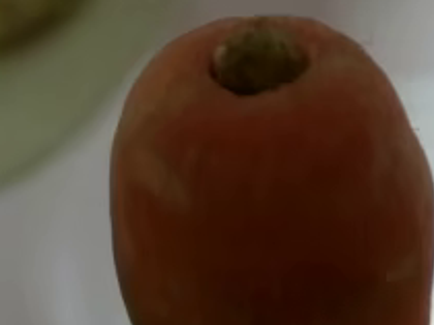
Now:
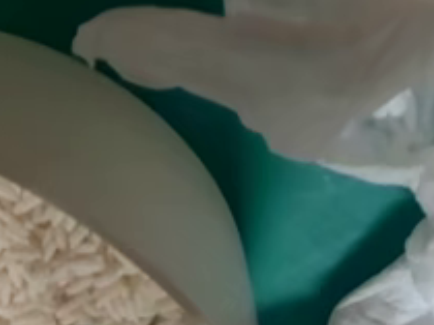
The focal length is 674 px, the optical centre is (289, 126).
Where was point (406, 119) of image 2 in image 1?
out of view
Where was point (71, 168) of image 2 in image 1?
moved
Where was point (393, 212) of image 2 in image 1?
out of view
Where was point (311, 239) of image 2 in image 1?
out of view
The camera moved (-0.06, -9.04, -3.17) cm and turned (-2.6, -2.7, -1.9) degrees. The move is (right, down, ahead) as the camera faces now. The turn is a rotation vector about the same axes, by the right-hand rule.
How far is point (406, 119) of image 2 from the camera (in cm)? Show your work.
Same point in image 1: out of view, so can't triangulate
Depth: about 10.3 cm
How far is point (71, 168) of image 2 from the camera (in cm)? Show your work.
Same point in image 1: it moved, so can't triangulate
Depth: about 7.9 cm
